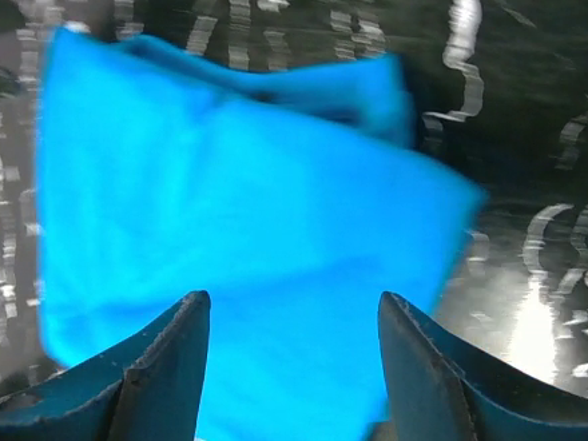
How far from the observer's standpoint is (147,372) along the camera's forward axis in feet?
0.29

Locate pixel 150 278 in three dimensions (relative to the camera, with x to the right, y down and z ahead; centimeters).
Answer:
(-7.5, 3.1, 27.4)

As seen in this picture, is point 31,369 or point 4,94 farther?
point 31,369

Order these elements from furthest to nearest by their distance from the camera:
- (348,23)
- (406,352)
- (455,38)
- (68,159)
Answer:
1. (68,159)
2. (348,23)
3. (455,38)
4. (406,352)

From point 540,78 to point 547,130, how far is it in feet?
0.06

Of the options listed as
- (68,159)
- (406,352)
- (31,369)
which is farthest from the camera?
(31,369)

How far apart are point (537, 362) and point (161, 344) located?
169mm

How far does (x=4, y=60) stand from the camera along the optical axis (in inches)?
13.63

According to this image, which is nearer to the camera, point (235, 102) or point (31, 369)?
point (235, 102)

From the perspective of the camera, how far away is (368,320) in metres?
0.20

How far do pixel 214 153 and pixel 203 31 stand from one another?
0.07 metres

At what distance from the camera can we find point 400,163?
17.8 cm

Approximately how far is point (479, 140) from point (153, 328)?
0.15 meters

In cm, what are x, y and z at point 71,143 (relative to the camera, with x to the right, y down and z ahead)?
(-11.9, -4.1, 28.2)

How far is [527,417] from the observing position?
60mm

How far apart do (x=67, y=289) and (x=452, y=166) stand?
23.3 centimetres

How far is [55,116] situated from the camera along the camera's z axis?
28.3cm

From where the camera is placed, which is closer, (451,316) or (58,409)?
(58,409)

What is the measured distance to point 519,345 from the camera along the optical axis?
21.3 centimetres

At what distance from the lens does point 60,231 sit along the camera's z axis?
0.30 m

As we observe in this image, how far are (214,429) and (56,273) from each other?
0.439ft

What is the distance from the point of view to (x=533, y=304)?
207 millimetres

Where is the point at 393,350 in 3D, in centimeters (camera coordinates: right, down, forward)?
(2.4, 3.2, 12.6)
